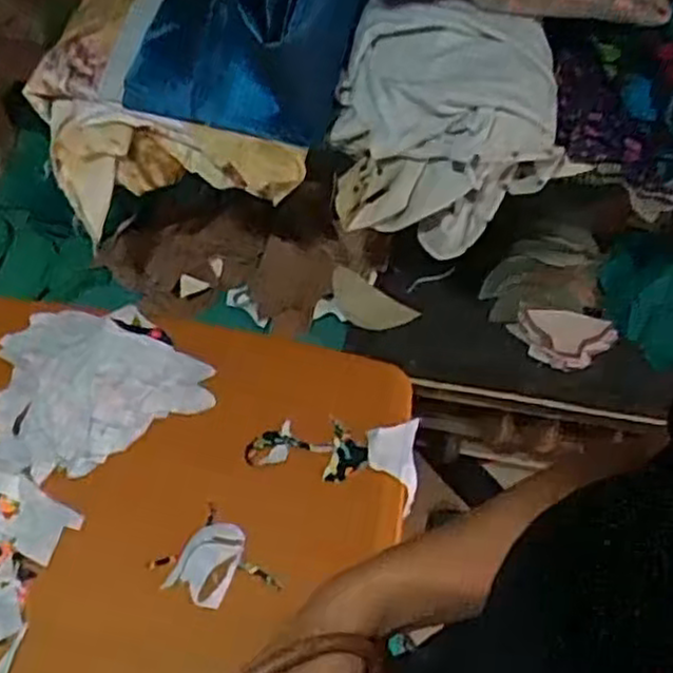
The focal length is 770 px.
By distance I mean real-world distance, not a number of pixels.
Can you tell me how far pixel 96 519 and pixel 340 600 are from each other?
346 millimetres

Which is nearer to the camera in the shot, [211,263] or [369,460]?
[369,460]

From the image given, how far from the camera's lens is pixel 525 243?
2.922ft

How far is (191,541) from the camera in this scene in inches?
25.07

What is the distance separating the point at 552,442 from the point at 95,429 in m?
0.61

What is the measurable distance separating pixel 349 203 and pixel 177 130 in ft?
0.54

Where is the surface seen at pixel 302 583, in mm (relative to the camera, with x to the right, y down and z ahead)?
(-28, 200, 628)

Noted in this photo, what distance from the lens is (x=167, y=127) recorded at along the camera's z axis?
673 millimetres

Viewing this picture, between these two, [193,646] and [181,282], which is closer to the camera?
[193,646]

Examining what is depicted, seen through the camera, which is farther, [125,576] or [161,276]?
[161,276]

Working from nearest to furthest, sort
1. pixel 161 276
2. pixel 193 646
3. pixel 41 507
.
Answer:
pixel 193 646 → pixel 41 507 → pixel 161 276

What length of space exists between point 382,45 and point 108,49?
0.24m

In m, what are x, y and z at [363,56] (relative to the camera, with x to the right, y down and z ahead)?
(0.023, -0.238, 0.657)

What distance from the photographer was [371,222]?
0.71 meters

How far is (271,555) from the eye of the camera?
64.4 cm

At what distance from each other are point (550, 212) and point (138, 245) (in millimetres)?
485

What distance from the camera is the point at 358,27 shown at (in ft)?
2.13

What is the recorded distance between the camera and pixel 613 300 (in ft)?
2.91

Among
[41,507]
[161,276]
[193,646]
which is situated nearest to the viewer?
[193,646]

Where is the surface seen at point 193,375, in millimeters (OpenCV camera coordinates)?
(-134, 36, 727)

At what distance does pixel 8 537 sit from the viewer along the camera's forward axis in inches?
24.92

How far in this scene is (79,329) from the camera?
740 millimetres

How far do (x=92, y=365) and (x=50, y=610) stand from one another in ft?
0.72
